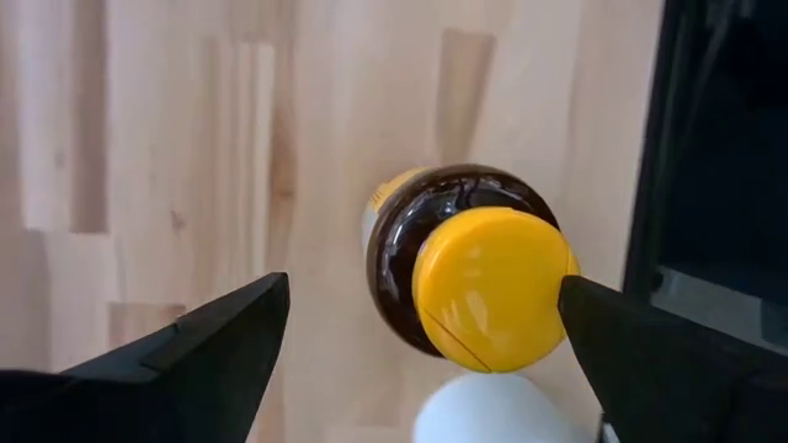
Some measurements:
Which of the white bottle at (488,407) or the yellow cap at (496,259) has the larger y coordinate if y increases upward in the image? the yellow cap
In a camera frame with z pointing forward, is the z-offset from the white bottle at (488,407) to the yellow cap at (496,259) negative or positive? negative
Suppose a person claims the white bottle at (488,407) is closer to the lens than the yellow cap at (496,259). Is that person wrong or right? wrong
